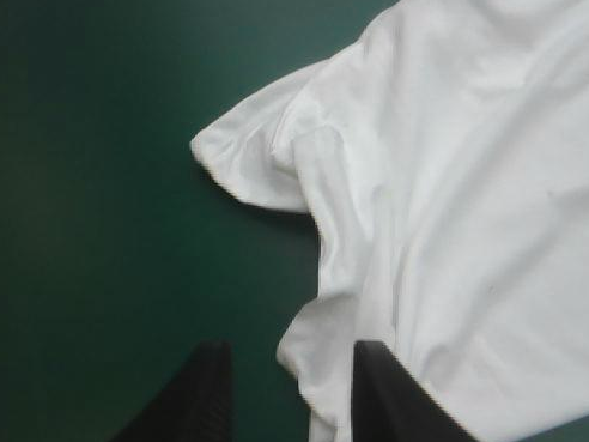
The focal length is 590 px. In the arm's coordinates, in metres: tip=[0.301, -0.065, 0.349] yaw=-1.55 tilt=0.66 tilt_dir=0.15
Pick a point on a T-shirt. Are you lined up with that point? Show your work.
T-shirt: at (478, 157)
Going straight down, the gripper lands at: (340, 396)
Gap right in the picture ≈ 0.101 m
Gap up in the picture ≈ 0.155 m
Picture right, in the arm's axes = (cos(yaw), sin(yaw)) = (cos(-1.55), sin(-1.55)) = (0.021, -1.000)
Picture up, in the arm's axes = (-sin(yaw), cos(yaw)) = (1.000, 0.021)
Move = gap right · picture right + gap up · picture up = 0.101 · (0.021, -1.000) + 0.155 · (1.000, 0.021) = (0.157, -0.098) m
New position = tip + move = (0.301, -0.065) + (0.157, -0.098) = (0.458, -0.163) m
Distance to move = √(0.157² + (-0.098)²) = 0.185 m
Lined up (within 0.02 m)? 0.185 ≥ 0.02, so no
